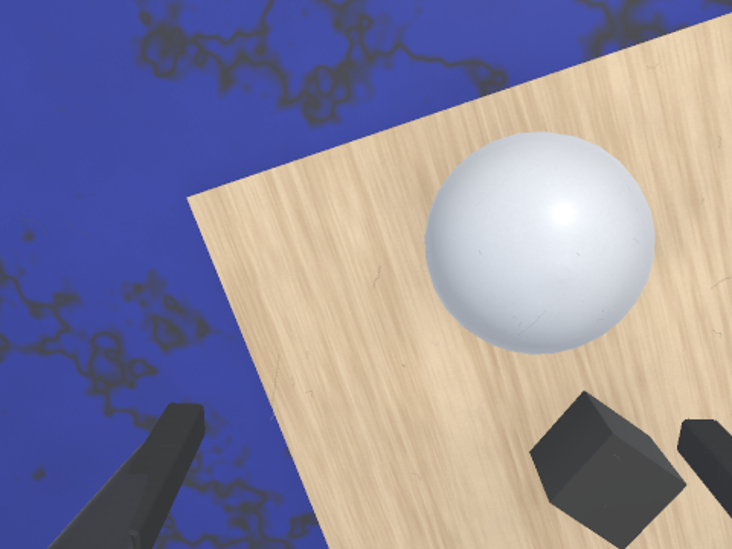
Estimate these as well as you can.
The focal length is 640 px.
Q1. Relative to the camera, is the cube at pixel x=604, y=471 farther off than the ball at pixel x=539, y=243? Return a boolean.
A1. True

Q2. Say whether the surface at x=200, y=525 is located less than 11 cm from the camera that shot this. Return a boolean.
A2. False

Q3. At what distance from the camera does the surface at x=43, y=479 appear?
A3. Approximately 26.5 cm.

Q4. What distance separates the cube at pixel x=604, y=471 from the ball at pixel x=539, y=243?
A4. Approximately 9.8 cm.

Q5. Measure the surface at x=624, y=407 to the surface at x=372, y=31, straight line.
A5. Approximately 16.6 cm.

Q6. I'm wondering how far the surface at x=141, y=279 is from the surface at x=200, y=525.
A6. Approximately 10.7 cm.

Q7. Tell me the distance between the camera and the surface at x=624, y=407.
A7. Approximately 24.4 cm.

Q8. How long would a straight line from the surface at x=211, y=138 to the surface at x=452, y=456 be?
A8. Approximately 15.1 cm.

